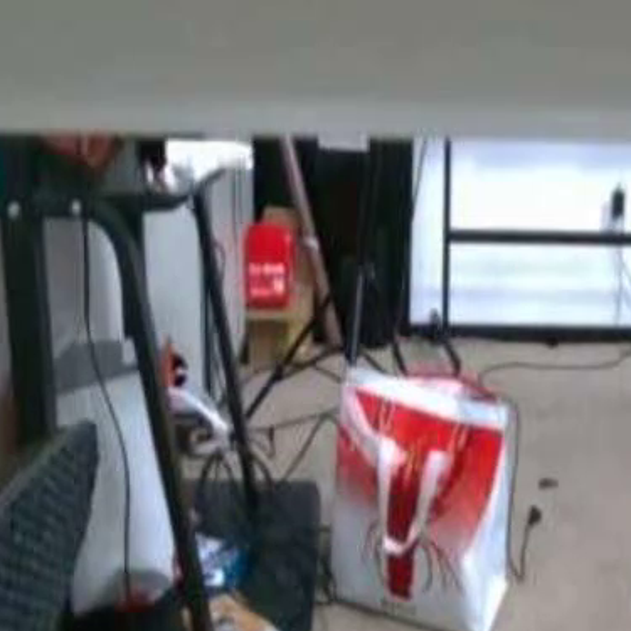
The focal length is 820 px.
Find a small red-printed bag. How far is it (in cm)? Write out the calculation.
Position in the image: (424, 500)
Opposite edges: (331, 498), (508, 512)
Size in the image = √((508 - 331)² + (512 - 498)²) = 178 px
Actual size ≈ 30.8 cm
Distance = focal length · actual size / size in the image = 820 · 30.8 / 178 = 141.9 cm
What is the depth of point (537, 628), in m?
1.442
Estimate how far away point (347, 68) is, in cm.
25.3
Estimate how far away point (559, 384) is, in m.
2.664
